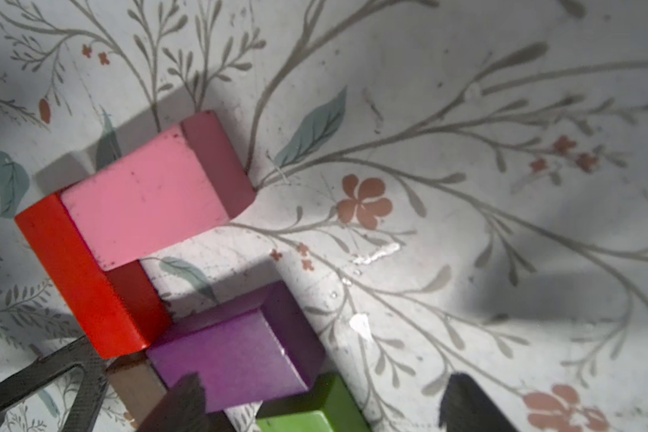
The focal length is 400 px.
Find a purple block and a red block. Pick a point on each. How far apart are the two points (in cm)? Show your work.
Purple block: at (250, 344), depth ≈ 12.5 cm
Red block: at (113, 300), depth ≈ 14.1 cm
Offset in the image plane ≈ 5.3 cm
Depth offset = 14.1 - 12.5 = 1.6 cm
Total distance = √(offset in the image plane² + depth offset²) = √(5.3² + 1.6²) = 5.5 cm
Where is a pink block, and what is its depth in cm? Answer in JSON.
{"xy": [176, 189], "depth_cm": 11.2}
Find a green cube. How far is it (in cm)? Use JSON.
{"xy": [313, 425], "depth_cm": 12.5}
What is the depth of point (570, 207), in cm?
9.2
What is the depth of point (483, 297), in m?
0.107
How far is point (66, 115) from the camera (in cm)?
14.0
